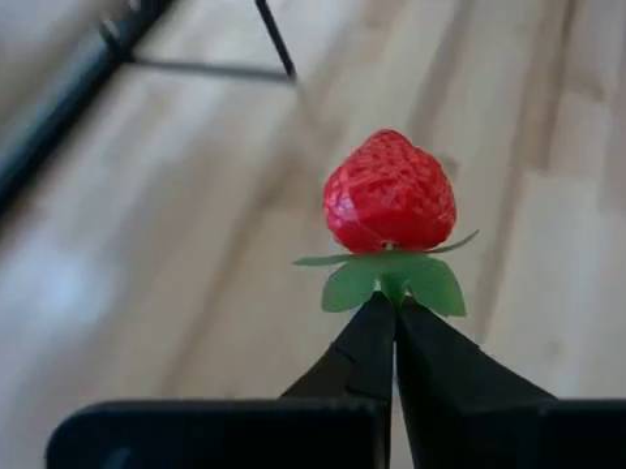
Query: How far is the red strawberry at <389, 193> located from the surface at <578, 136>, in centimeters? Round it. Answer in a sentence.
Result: The real-world distance between the red strawberry at <389, 193> and the surface at <578, 136> is approximately 24 cm.
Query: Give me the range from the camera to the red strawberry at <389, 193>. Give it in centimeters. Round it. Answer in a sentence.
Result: From the look of it, the red strawberry at <389, 193> is 9 cm from the camera.
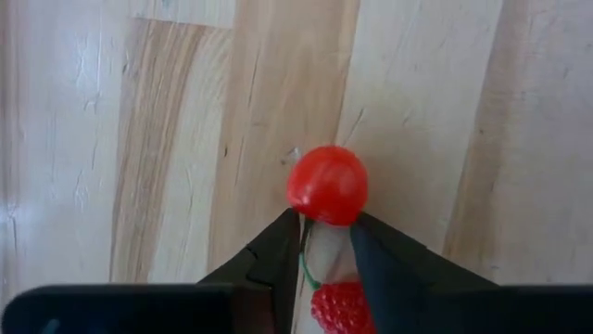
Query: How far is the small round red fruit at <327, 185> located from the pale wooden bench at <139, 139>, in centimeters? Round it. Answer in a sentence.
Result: The real-world distance between the small round red fruit at <327, 185> and the pale wooden bench at <139, 139> is approximately 8 cm.
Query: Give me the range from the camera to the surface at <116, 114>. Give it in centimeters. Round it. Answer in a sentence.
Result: From the look of it, the surface at <116, 114> is 12 cm from the camera.
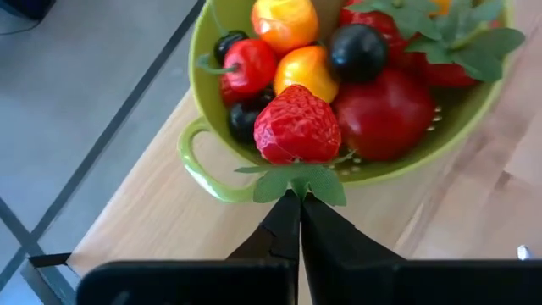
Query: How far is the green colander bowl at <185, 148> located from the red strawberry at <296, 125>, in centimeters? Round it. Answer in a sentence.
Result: The real-world distance between the green colander bowl at <185, 148> and the red strawberry at <296, 125> is approximately 6 cm.
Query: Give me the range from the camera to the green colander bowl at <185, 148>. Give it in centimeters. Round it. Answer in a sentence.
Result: From the look of it, the green colander bowl at <185, 148> is 13 cm from the camera.
